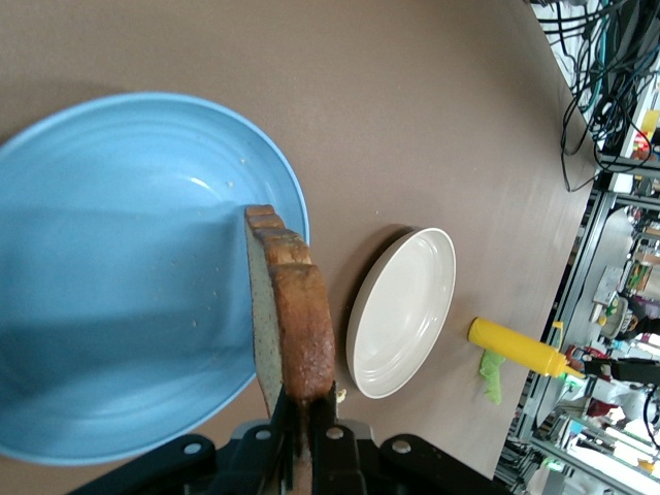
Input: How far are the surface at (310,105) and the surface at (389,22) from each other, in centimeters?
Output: 10.7 centimeters
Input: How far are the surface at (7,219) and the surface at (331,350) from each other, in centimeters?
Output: 14.1 centimeters
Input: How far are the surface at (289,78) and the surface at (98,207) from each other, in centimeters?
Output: 14.5 centimeters
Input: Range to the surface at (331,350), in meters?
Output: 0.138 meters
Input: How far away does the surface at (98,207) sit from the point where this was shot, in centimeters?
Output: 19.0 centimeters
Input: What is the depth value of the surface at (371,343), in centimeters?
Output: 44.0 centimeters
